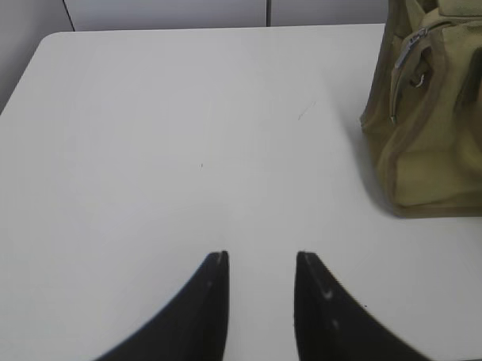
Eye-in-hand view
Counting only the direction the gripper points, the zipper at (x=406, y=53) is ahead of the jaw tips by 10 inches.
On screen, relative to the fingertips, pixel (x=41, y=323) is lower.
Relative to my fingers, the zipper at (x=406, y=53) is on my right.
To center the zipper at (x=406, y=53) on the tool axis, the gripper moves 5 inches to the right and 2 inches up.
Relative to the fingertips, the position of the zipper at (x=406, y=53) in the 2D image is higher.
